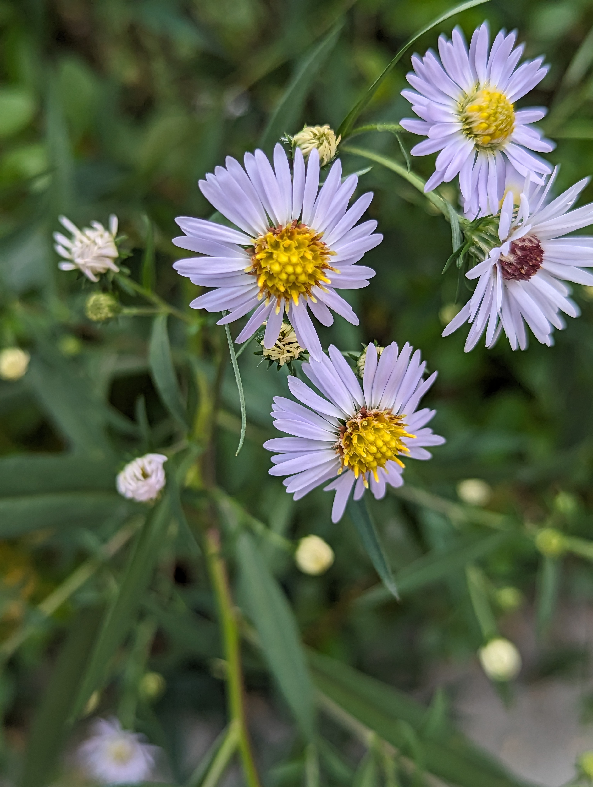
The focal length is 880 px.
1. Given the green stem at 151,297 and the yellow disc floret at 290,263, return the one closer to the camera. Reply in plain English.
the yellow disc floret
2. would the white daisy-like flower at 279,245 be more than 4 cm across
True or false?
false
